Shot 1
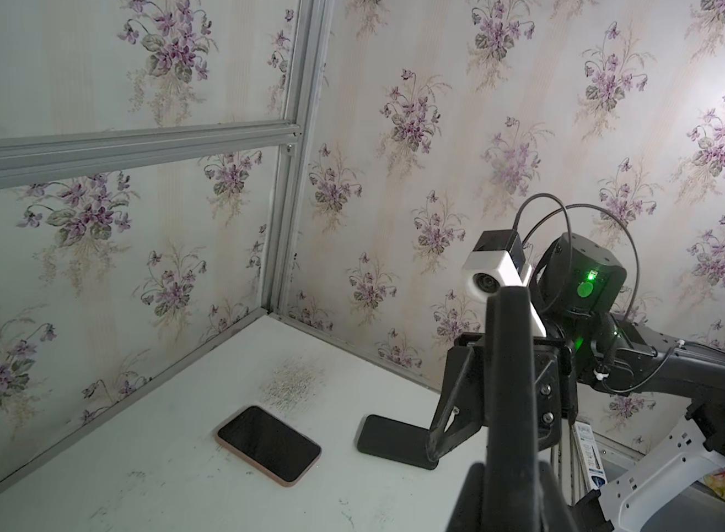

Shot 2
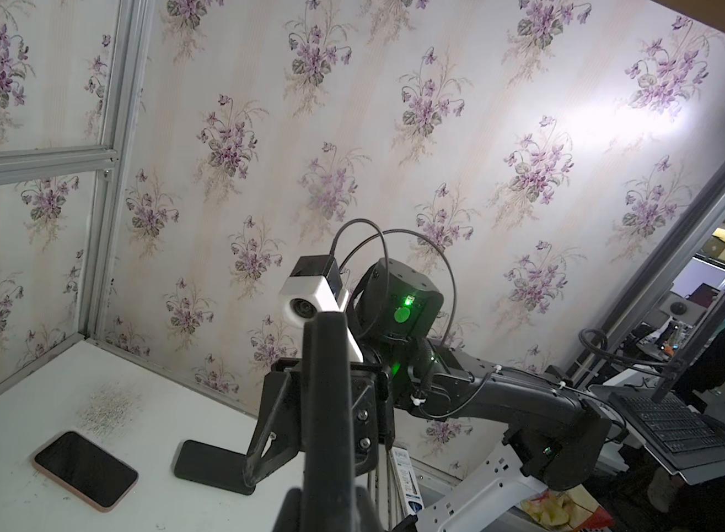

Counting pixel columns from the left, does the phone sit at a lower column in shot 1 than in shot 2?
No
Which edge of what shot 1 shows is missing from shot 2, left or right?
Left
